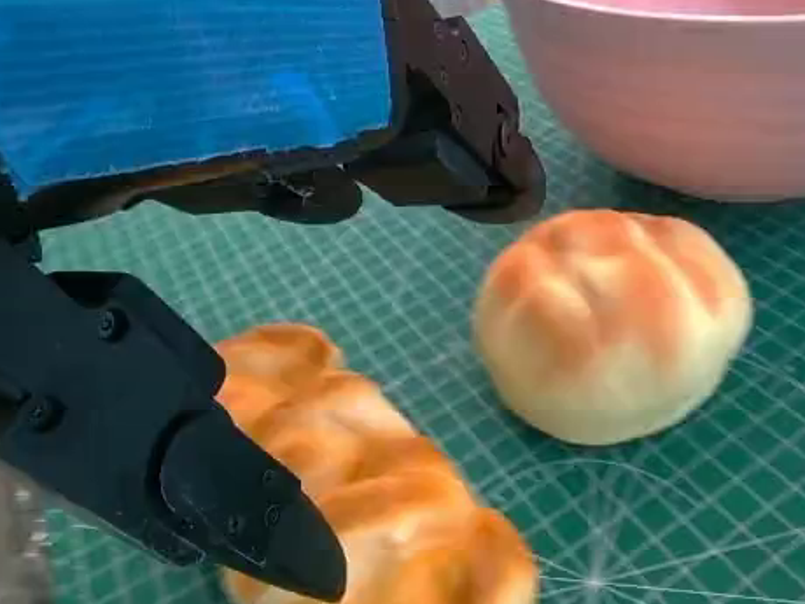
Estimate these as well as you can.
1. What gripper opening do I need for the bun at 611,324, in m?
approximately 0.079 meters
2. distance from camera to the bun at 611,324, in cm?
approximately 18.0 centimeters
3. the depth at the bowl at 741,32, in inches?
approximately 7.2 inches
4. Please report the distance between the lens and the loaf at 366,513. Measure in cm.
approximately 14.4 centimeters
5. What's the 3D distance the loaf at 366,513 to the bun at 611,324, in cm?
approximately 8.1 centimeters
